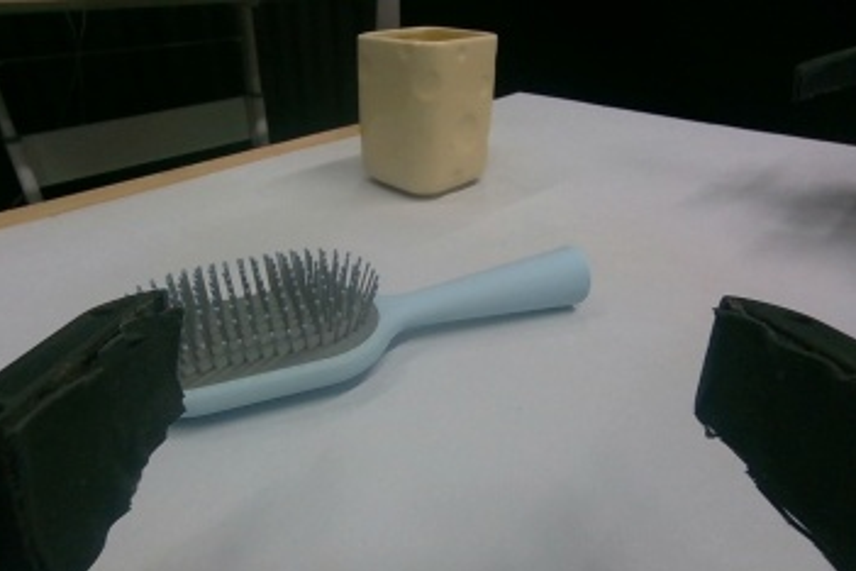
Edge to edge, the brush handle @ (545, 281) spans 23 mm.
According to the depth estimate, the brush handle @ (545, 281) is 261 mm from the camera.
